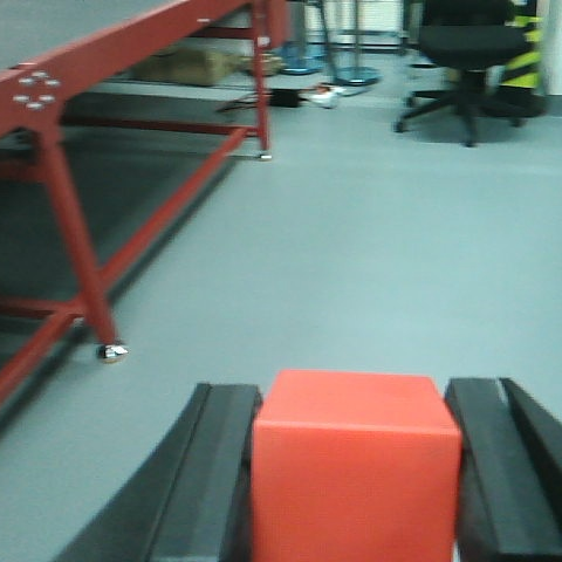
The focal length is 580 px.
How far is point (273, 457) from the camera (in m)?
0.10
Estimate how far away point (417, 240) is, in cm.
205.9
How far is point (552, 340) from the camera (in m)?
1.61
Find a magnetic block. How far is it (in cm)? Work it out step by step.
Pixel: (358, 450)
Edges: (252, 466), (458, 466)
Size in the image = 458 - 252 = 206 px
True size ≈ 3.4 cm
Depth = focal length · true size / size in the image = 580 · 3.4 / 206 = 9.6 cm
